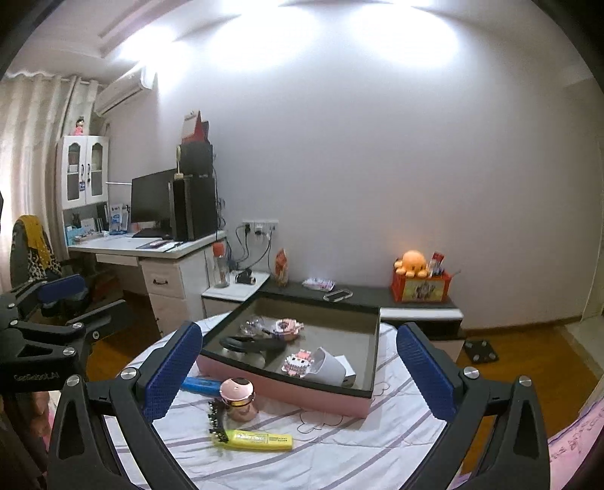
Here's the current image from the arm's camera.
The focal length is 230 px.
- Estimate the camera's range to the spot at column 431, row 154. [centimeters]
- 110.8 cm
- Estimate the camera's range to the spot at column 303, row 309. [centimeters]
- 49.0 cm
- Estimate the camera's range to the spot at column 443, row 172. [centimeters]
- 112.1 cm
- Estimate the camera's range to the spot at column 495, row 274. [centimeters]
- 119.2 cm
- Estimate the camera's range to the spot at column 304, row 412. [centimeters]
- 26.7 cm
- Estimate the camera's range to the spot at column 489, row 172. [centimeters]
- 103.4 cm
